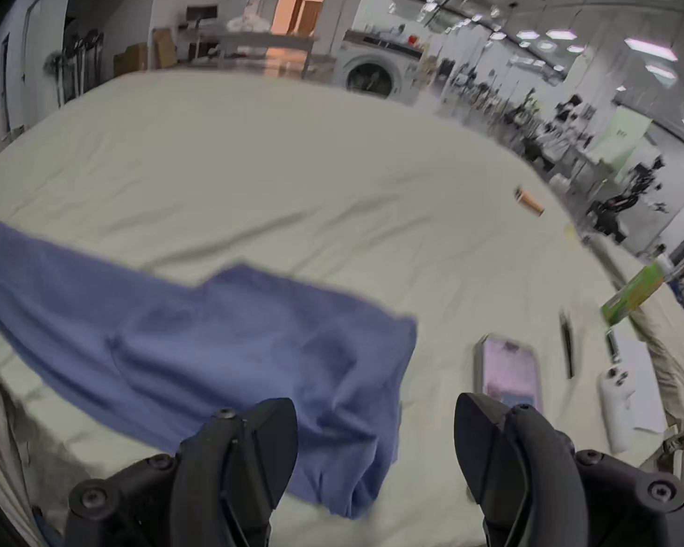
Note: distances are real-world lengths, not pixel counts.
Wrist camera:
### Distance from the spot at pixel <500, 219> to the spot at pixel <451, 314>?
28.9 centimetres.

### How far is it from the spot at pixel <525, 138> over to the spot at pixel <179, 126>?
506.4 centimetres.

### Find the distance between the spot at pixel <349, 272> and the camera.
27.8 centimetres.

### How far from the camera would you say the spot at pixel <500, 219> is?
43.7 centimetres.

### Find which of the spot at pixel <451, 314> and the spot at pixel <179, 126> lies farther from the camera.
The spot at pixel <179, 126>.

